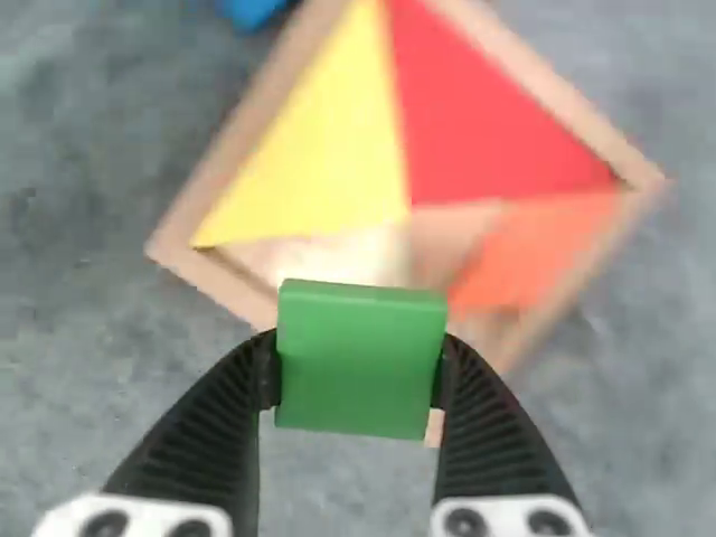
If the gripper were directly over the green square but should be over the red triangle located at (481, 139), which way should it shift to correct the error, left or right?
right

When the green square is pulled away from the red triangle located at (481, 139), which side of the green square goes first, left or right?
left

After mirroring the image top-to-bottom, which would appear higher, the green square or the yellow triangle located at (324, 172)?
the green square

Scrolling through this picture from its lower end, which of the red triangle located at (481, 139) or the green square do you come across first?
the green square

